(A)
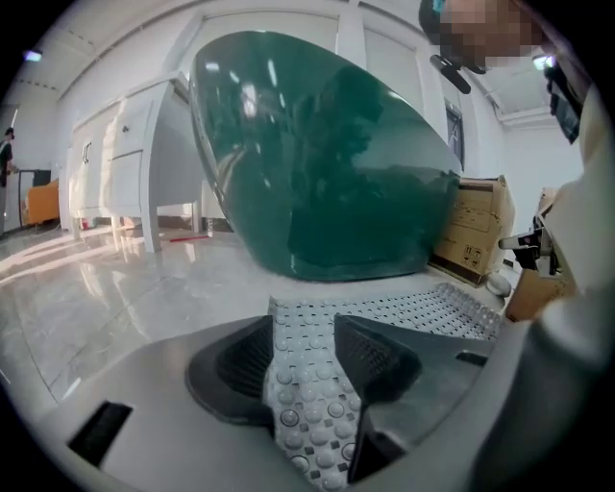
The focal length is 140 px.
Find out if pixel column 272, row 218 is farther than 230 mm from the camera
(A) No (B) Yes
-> (B)
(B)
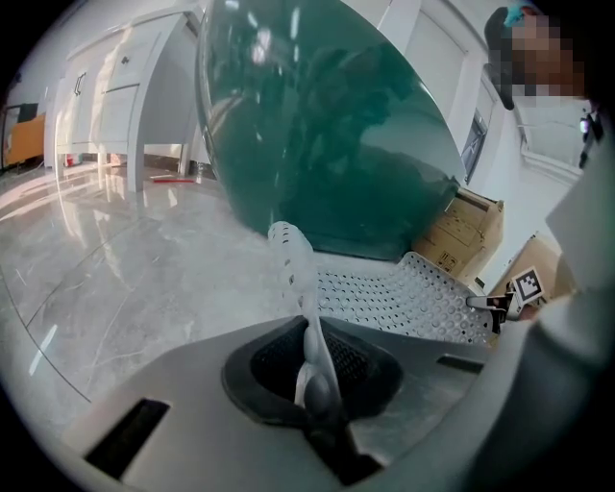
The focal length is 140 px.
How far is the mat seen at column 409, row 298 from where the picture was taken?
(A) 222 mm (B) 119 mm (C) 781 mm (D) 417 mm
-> (D)
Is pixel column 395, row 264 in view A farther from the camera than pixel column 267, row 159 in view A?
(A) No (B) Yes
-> (B)
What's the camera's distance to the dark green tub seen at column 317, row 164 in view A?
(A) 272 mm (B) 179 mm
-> (A)
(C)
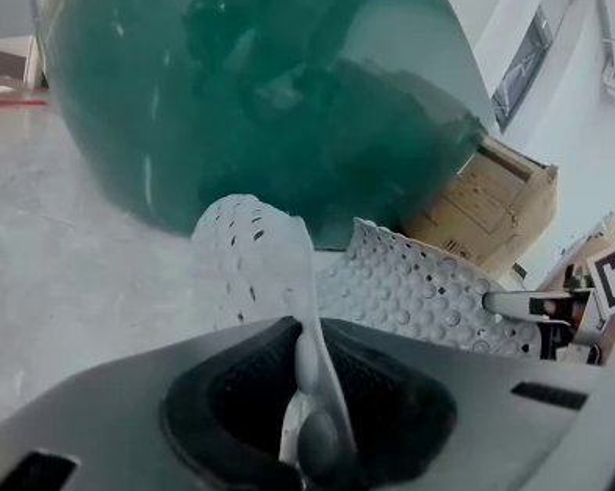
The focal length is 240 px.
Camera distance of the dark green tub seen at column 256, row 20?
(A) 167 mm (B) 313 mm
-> (A)
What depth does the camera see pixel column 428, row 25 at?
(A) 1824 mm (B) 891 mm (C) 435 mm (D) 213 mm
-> (D)
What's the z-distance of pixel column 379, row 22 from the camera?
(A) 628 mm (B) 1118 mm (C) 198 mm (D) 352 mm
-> (C)
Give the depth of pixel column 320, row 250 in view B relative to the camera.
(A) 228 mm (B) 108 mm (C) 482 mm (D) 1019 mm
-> (C)
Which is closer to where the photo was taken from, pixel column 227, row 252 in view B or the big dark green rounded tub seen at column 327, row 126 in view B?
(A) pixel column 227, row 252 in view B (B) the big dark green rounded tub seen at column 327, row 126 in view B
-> (B)
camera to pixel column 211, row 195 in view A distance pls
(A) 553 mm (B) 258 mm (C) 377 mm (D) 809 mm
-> (D)
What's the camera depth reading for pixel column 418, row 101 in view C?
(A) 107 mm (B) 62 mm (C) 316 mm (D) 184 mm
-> (C)
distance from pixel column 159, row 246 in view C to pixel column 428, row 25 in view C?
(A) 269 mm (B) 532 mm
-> (B)
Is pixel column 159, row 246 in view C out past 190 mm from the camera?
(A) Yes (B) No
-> (A)
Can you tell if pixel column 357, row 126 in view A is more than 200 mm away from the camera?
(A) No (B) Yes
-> (B)
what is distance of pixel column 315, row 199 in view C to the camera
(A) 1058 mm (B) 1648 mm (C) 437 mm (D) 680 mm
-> (C)
